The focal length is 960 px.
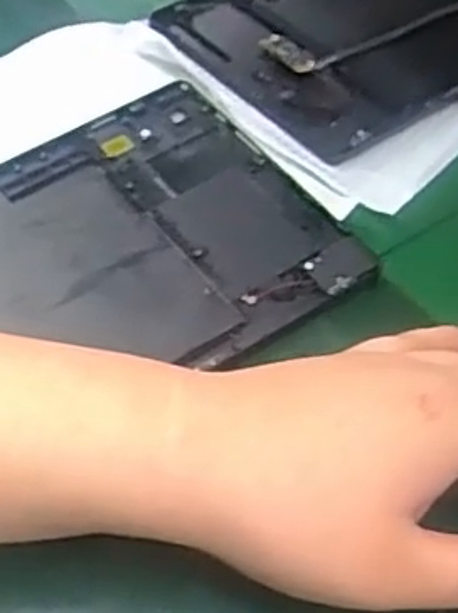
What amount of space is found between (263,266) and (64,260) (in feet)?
0.29

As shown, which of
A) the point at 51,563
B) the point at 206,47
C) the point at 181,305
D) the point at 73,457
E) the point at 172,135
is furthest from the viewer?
the point at 206,47

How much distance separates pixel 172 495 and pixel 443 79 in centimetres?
34.5

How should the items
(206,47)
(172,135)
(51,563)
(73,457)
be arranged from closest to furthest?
(73,457), (51,563), (172,135), (206,47)

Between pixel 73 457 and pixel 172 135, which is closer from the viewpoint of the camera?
pixel 73 457

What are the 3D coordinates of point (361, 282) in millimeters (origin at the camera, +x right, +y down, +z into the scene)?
(57, -10, 425)

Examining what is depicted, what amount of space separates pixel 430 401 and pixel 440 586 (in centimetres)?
6.1

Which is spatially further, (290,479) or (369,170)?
(369,170)

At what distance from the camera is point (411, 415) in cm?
31.4

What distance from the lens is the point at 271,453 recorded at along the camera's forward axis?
0.30 metres

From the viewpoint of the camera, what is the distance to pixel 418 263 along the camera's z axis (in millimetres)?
469

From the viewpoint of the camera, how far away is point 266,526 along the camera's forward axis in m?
0.30

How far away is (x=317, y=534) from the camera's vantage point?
29.7 centimetres

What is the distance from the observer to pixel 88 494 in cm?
29.8

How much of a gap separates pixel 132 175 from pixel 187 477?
0.675 ft

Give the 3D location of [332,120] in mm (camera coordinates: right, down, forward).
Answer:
(54, -97, 515)

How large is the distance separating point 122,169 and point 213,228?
0.06 metres

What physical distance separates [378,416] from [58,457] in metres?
0.10

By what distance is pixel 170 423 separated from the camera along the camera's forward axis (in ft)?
0.98

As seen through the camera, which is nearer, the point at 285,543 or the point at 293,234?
the point at 285,543

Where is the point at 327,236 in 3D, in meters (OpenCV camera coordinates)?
(0.044, -0.031, 0.443)

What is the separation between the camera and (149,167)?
1.539 feet

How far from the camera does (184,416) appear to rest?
0.30 metres
